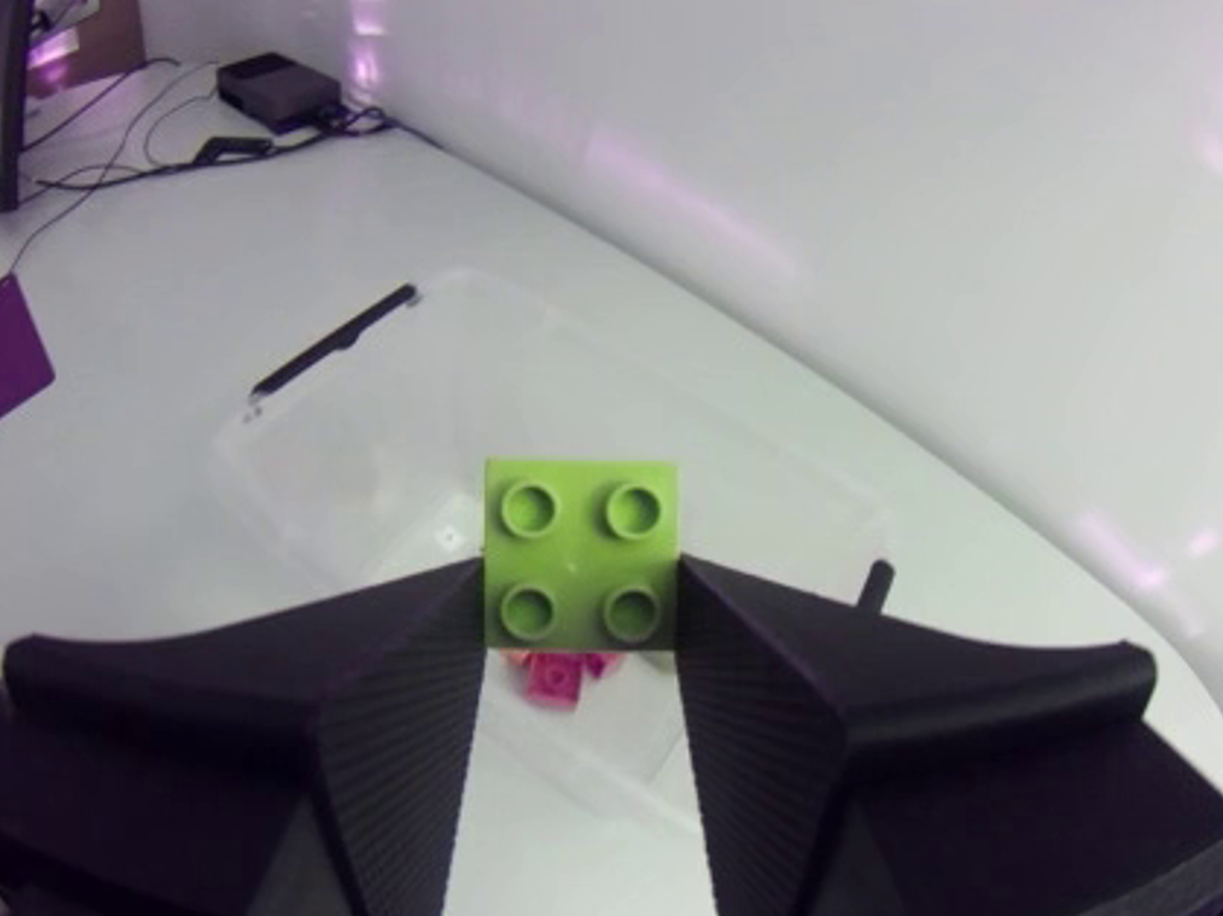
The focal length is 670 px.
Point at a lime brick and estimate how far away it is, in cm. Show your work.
Location: (579, 538)
Opposite edges: (483, 554), (678, 554)
Size in the image = 678 - 483 = 195 px
True size ~ 3.0 cm
Distance = focal length * true size / size in the image = 670 * 3.0 / 195 = 10.3 cm
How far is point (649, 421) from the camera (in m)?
0.350
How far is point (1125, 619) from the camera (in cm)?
46.3
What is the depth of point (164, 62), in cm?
103.9
